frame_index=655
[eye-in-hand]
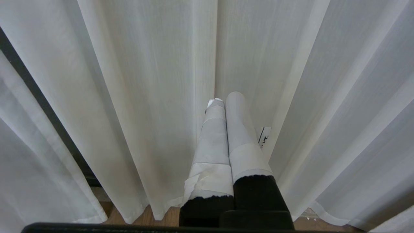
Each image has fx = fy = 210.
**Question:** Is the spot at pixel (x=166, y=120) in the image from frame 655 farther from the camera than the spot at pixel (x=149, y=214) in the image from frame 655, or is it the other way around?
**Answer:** the spot at pixel (x=149, y=214) in the image from frame 655

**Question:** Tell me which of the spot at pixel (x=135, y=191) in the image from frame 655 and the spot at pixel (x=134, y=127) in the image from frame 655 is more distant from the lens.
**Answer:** the spot at pixel (x=135, y=191) in the image from frame 655

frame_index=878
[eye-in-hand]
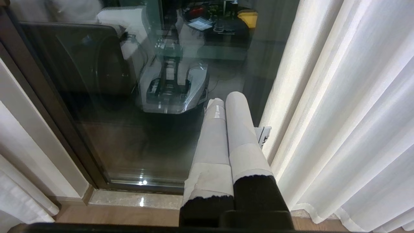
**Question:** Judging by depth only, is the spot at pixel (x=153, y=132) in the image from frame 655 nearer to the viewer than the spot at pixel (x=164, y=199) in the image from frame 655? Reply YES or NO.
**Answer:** YES

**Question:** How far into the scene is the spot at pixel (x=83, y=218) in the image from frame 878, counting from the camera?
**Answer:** 98.6 centimeters

